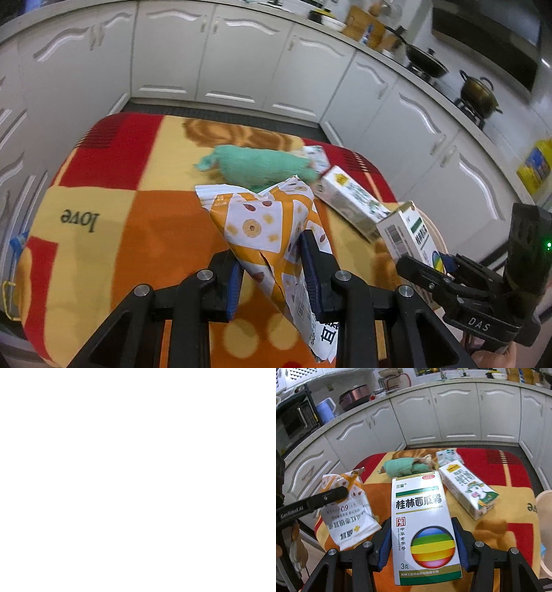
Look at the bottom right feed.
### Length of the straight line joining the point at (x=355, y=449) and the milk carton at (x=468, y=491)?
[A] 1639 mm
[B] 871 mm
[B]

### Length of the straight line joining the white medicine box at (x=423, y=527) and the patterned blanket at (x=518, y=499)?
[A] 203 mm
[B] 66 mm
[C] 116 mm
[A]

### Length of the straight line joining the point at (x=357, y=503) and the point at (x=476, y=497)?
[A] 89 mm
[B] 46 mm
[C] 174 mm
[C]

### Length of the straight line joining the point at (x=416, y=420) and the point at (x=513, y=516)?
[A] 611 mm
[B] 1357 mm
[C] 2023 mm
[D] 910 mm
[B]

